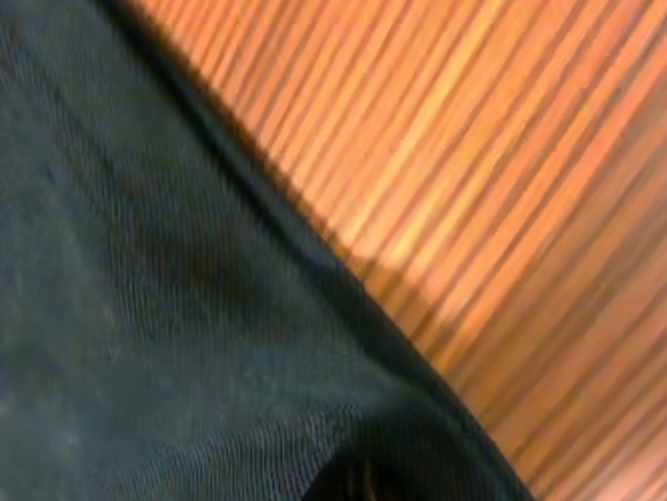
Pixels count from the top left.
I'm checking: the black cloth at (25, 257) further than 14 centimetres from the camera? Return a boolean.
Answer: False
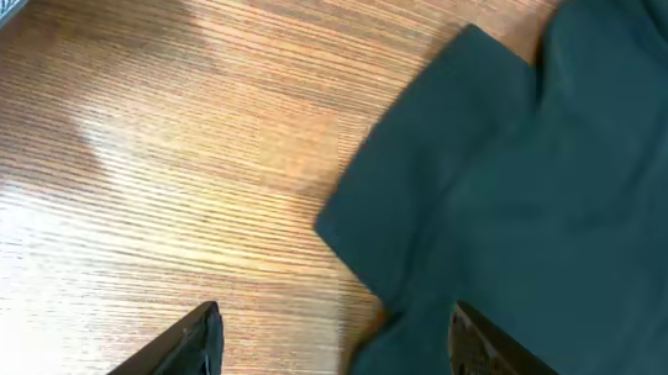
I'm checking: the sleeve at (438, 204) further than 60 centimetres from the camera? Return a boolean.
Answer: False
